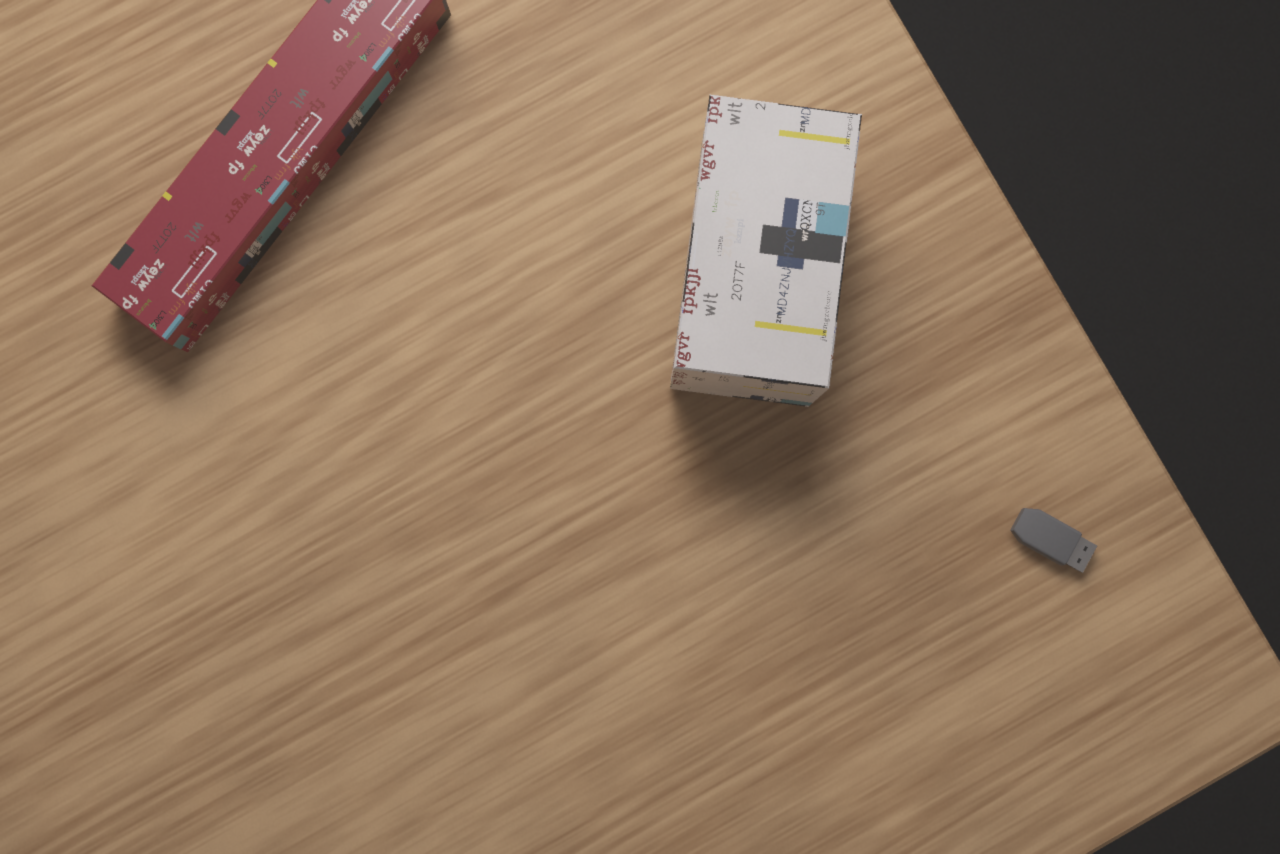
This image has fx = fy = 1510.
Query: At what distance from the camera does the spot at (754, 445) appear in cm?
Result: Estimated at 69.1 cm.
Query: Tell me how far into the scene the box at (766, 251) sits, measured from the camera. Use cm.
Result: The depth is 62.2 cm.
Query: So how far away from us is the spot at (723, 329) in this picture in cm?
Result: The spot at (723, 329) sits about 61.9 cm away.
Query: What's the 3D distance the box at (766, 251) to the plug at (1052, 539) in cm?
Result: 19.0 cm or so.
Query: Work out how far the plug at (1052, 539) is from the camera's viewpoint. Use cm.
Result: I'd estimate 67.8 cm.
Query: What is the direct line distance between the spot at (672, 383) and the spot at (723, 329) in cm?
Result: The distance is about 6.0 cm.
